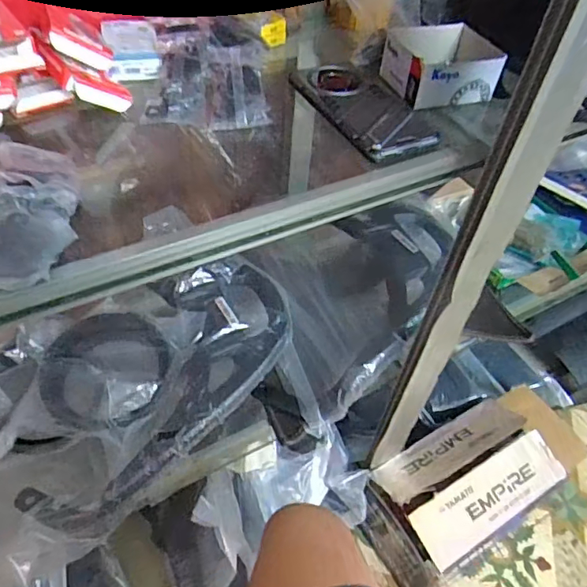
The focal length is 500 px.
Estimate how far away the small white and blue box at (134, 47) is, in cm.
53.4
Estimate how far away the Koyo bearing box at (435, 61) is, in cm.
53.2
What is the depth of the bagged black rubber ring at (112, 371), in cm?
63.0
